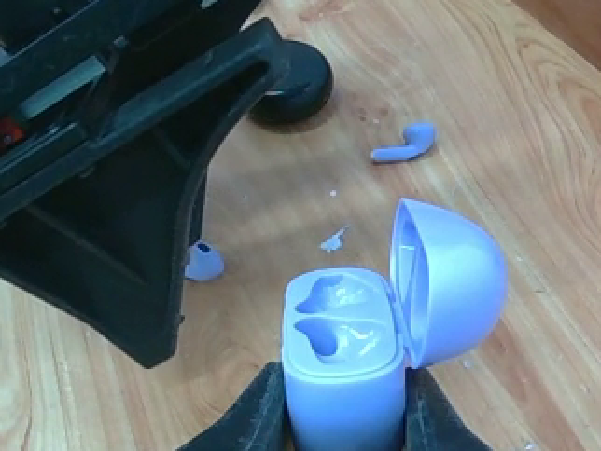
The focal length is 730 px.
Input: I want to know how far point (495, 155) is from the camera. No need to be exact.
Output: About 13 in.
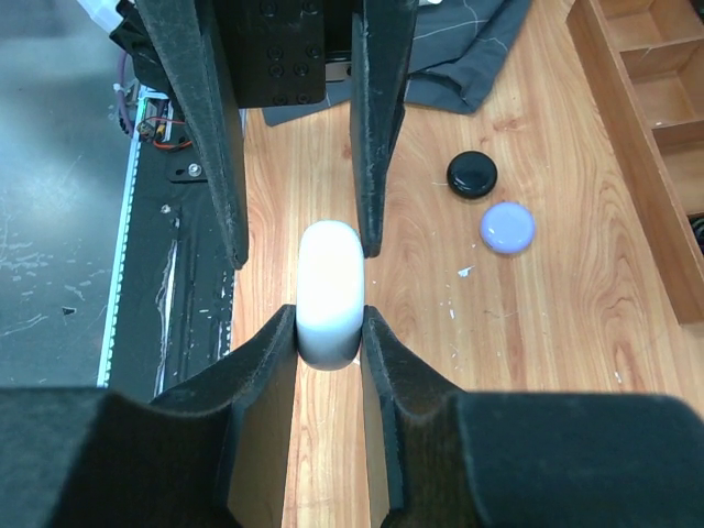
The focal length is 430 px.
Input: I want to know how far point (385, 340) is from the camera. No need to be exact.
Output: About 4 in.
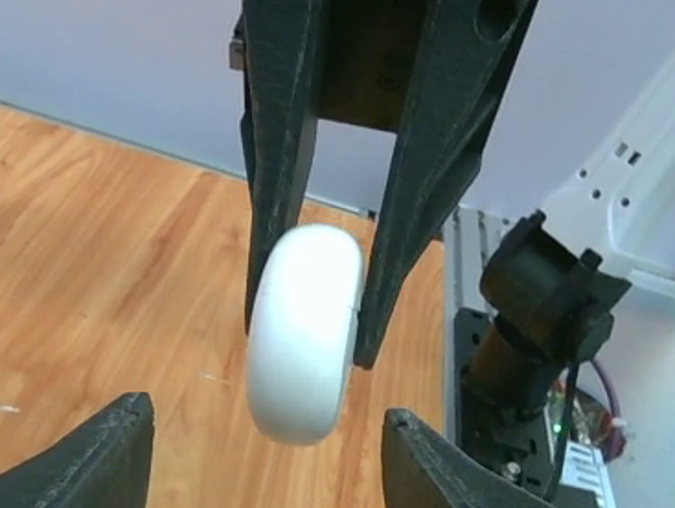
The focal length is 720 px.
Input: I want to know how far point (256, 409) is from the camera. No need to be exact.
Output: About 6 in.
